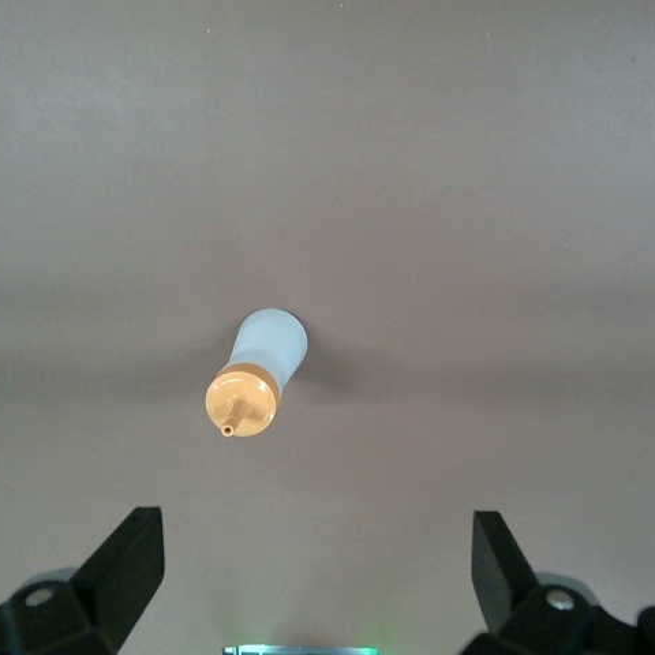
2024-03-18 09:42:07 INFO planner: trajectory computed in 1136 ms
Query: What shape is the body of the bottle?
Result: Roughly cylindrical
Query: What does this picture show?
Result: A pale blue-white bottle with a yellowish-orange nozzle cap sits on a plain grey surface, with two black gripper fingers at the lower edges.
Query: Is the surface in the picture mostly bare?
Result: Yes, mostly bare
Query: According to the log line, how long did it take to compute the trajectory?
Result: 1136 ms
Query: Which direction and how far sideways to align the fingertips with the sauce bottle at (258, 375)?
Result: 5.9 cm left
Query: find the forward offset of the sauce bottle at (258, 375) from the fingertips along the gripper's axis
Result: about 22.8 cm
